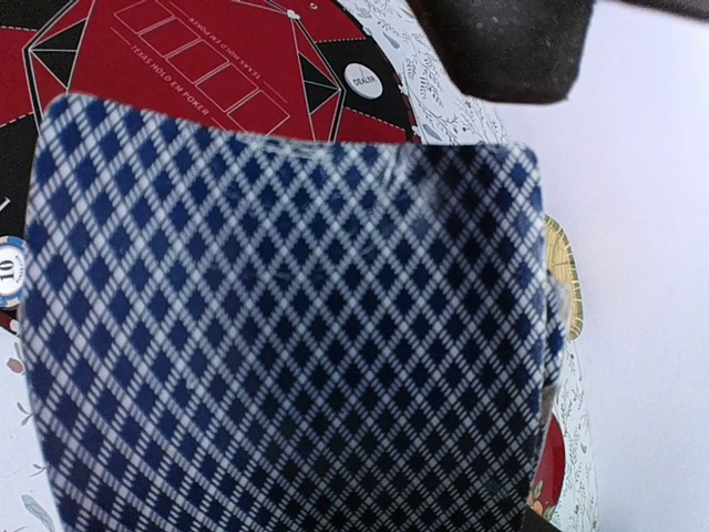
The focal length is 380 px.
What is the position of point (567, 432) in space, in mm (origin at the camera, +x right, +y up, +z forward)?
(281, -225, 414)

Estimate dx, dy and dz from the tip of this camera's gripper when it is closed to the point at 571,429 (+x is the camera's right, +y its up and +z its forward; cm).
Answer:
(29.0, -17.2, 32.8)

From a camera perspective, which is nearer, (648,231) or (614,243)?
(648,231)

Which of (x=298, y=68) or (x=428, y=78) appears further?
(x=428, y=78)

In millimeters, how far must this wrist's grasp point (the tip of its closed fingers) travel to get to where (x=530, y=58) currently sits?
97

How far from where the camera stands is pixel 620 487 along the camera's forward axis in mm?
402

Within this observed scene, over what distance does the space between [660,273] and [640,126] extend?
19.3 centimetres

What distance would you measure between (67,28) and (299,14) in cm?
24.3

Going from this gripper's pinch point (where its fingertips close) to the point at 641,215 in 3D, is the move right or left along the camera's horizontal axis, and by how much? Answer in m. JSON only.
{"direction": "right", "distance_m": 0.372}

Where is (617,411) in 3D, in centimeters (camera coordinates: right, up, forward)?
(37.4, -21.2, 42.3)

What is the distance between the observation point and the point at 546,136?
0.49 m

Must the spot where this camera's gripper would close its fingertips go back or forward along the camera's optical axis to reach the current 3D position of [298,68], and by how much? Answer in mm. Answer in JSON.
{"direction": "forward", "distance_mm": 229}

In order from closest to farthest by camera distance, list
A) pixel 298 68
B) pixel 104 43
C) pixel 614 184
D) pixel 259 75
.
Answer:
pixel 104 43, pixel 259 75, pixel 298 68, pixel 614 184

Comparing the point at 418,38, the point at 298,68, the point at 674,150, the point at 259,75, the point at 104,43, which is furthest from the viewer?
the point at 418,38

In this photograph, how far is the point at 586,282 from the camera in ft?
1.52

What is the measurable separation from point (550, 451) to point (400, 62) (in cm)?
50.5

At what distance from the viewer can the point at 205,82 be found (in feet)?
0.86

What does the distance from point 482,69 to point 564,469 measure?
0.48 m

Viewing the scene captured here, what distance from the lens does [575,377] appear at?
458 mm

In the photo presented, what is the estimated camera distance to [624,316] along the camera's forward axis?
1.378 ft

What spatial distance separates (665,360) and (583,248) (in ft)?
0.65

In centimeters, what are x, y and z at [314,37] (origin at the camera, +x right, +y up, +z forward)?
(-4.5, 24.0, 35.0)

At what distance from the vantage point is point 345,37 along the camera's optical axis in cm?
38.0

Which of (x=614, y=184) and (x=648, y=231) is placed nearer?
(x=648, y=231)

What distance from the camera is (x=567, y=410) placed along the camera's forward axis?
426 millimetres

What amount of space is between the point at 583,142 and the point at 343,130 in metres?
0.36

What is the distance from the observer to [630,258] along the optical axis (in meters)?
0.41
